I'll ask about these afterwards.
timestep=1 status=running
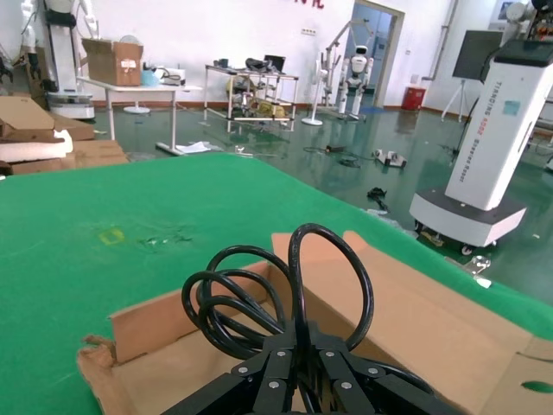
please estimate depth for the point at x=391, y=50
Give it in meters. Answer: 6.02
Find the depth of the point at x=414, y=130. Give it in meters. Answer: 5.78
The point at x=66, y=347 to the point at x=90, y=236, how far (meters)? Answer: 0.20
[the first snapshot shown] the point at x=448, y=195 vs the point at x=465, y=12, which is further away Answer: point at x=465, y=12
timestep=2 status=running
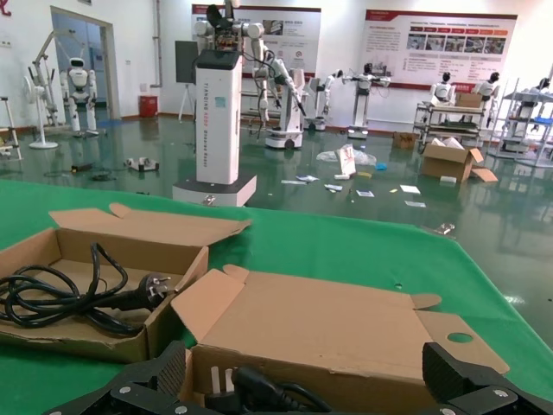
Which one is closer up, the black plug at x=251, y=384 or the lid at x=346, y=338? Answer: black plug
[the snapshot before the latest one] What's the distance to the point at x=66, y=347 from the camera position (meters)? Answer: 0.31
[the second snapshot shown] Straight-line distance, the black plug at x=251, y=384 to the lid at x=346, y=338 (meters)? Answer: 0.12
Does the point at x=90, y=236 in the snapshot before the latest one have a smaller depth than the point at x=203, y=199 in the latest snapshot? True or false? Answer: True
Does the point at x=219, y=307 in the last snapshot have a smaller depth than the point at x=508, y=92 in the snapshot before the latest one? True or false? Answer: True
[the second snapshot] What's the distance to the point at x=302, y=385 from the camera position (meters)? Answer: 0.29
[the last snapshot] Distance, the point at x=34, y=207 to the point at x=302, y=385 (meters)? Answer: 0.71
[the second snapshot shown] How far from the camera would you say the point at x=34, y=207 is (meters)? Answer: 0.72
